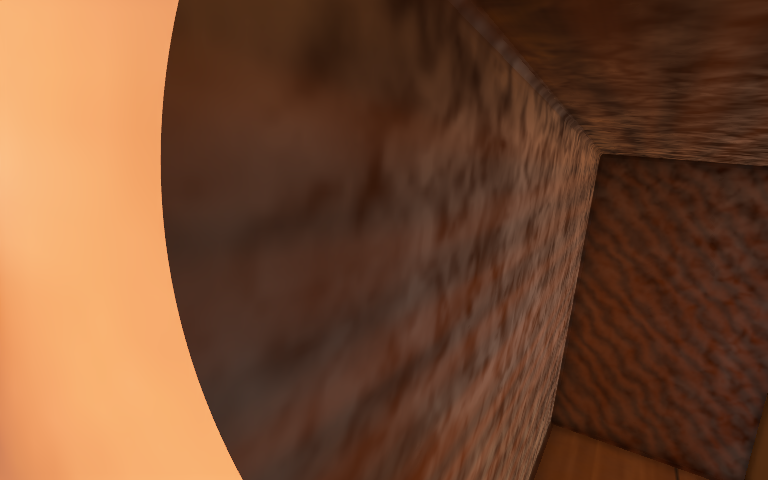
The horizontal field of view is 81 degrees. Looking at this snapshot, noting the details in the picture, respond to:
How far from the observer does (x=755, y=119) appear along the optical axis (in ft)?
1.282

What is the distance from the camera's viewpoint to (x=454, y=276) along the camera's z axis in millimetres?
253

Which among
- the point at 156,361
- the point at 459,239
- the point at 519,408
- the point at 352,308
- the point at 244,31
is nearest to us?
the point at 156,361

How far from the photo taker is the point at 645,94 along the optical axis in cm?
34.1

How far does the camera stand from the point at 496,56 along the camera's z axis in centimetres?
24.9

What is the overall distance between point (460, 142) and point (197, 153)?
0.155m

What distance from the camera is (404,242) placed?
188 millimetres

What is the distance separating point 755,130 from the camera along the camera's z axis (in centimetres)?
44.7

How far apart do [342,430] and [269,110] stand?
4.76 inches

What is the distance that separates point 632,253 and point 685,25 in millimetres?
841

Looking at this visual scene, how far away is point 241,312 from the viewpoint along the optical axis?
11.3 cm

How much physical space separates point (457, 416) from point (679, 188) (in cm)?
81.3

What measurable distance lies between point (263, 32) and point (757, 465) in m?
1.114

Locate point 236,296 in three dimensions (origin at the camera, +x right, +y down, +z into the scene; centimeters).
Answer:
(-3.6, 1.4, 11.0)

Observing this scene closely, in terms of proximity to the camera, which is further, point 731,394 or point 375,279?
point 731,394

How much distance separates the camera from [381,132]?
6.16 inches

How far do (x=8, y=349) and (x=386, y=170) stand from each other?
14.4cm

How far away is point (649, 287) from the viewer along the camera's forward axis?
3.032ft

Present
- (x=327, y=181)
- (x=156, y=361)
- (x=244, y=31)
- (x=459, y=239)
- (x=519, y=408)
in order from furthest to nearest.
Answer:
1. (x=519, y=408)
2. (x=459, y=239)
3. (x=327, y=181)
4. (x=244, y=31)
5. (x=156, y=361)

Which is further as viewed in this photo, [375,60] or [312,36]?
[375,60]

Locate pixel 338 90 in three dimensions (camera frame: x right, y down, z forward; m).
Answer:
(-0.013, -0.044, 0.131)

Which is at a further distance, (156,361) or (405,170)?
(405,170)

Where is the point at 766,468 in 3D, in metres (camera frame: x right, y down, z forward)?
(0.667, 0.398, 0.780)
